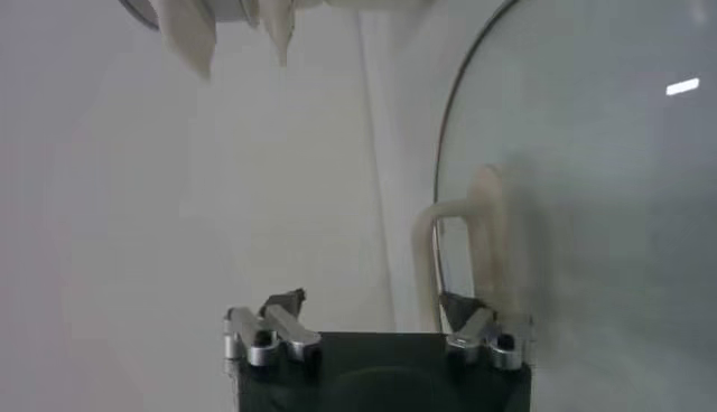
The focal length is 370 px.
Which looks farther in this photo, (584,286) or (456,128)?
(456,128)

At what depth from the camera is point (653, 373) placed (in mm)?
144

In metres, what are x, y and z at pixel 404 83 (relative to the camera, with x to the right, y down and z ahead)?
(0.047, -0.130, 0.386)

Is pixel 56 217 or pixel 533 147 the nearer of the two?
pixel 533 147

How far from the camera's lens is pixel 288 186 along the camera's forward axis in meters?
0.57

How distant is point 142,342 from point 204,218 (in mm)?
204

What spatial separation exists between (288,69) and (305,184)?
0.18 metres

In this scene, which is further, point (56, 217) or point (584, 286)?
point (56, 217)

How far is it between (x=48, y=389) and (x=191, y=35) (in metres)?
0.58

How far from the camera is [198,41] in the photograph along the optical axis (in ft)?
0.79

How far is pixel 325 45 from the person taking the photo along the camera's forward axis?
1.872 ft

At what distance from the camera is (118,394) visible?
1.771ft

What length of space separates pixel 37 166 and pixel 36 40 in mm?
177

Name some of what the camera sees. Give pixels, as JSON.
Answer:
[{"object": "cream handle", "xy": [484, 240]}]

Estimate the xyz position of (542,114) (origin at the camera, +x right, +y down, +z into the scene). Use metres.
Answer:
(0.093, -0.047, 0.186)

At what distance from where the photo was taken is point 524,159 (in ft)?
0.67

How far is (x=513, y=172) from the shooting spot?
227 millimetres

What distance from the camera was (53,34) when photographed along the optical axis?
0.52 metres
